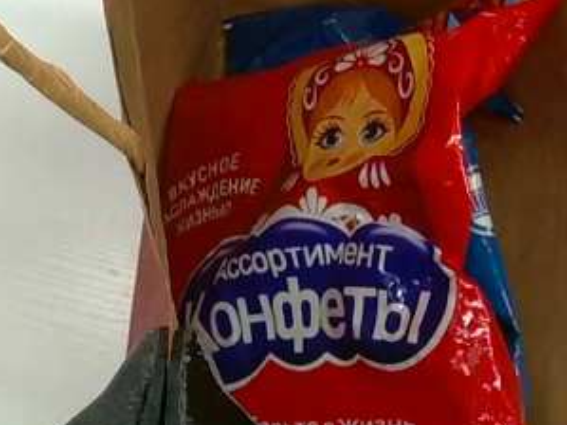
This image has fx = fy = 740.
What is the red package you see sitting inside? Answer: The red package is inside a brown paper bag.
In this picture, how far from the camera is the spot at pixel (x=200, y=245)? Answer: 26.2 centimetres.
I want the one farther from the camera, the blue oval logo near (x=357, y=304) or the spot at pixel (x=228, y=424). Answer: The blue oval logo near (x=357, y=304).
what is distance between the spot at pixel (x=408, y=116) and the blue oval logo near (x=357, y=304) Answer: 6.2 centimetres.
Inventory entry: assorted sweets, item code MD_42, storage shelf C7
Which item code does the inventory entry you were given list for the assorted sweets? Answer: MD_42
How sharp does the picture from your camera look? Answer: Slightly soft and grainy
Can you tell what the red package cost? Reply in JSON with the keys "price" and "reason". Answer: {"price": null, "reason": "I can't tell what it cost from the photo"}
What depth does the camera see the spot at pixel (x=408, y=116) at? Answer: 24.1 centimetres.
